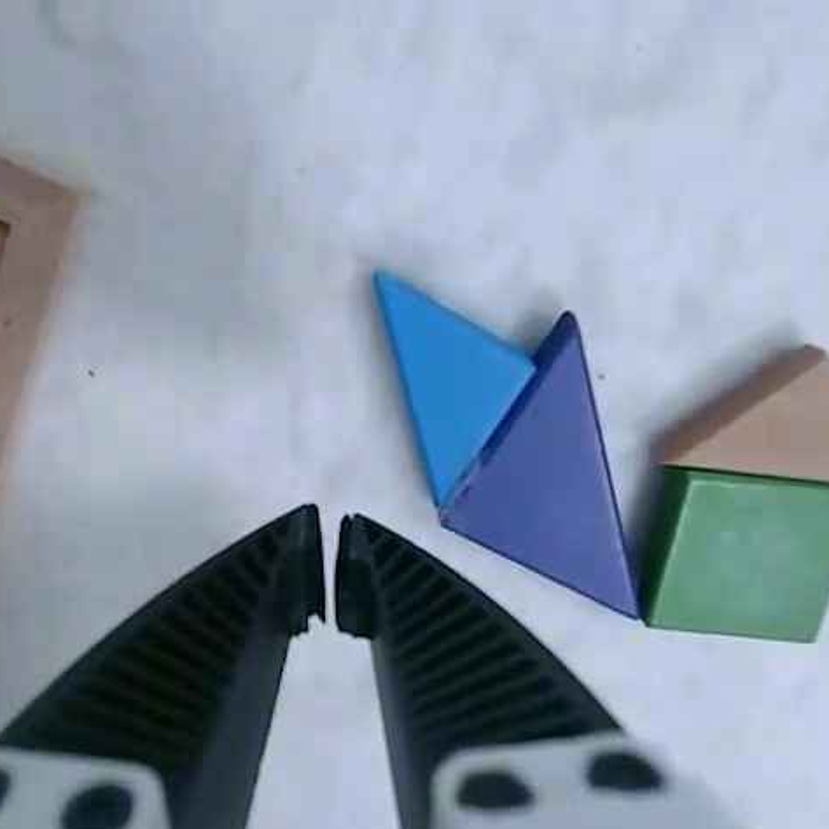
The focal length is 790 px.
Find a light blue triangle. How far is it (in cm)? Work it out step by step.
Location: (457, 383)
Edges: (404, 391), (529, 357)
Size in the image = √((529 − 404)² + (391 − 357)²) = 130 px
Physical size ≈ 2.3 cm
Distance from the camera = focal length × physical size ÷ size in the image = 790 × 2.3 ÷ 130 = 14.0 cm
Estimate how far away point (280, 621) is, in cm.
11.2
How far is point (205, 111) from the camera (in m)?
0.137
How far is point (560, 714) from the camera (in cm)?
8.5
